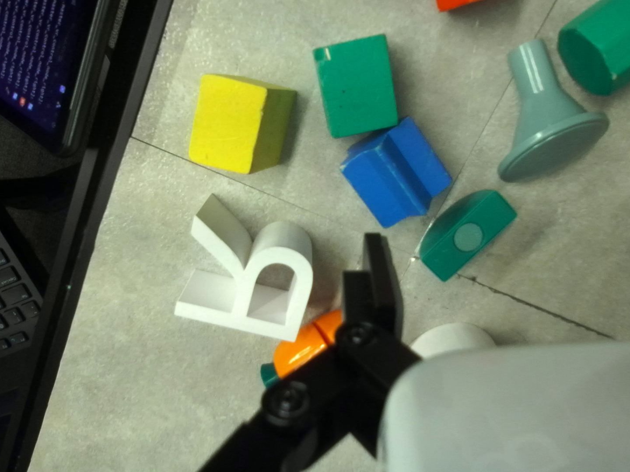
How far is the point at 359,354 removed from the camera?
10.0 cm

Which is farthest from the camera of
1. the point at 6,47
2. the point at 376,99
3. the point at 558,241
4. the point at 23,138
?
the point at 23,138

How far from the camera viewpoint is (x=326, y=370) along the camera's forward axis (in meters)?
0.10

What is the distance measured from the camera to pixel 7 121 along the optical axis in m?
0.24

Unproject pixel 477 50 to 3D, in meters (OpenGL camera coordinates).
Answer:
(0.082, 0.094, -0.235)

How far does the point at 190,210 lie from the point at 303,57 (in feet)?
0.34

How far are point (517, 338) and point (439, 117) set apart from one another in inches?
5.92

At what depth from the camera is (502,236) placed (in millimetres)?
270

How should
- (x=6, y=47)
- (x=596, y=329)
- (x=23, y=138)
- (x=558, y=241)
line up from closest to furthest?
(x=6, y=47) → (x=558, y=241) → (x=596, y=329) → (x=23, y=138)

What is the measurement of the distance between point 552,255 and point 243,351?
7.75 inches

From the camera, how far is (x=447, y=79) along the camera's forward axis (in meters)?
0.24

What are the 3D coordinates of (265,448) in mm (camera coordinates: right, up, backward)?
(-9, -41, -90)

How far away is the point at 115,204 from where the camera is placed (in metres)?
0.26

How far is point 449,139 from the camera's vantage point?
25.0cm

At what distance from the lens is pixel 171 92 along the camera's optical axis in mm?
240

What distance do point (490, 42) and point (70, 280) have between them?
0.886 feet

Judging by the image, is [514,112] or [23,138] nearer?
[514,112]

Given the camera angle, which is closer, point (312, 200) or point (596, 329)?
point (312, 200)

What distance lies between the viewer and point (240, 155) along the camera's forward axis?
0.706 ft

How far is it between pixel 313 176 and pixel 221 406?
0.543 feet

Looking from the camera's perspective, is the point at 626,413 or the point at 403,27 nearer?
the point at 626,413

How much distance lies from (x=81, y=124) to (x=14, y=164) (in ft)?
3.51

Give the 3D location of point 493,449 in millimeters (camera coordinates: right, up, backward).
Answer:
(25, -30, -65)
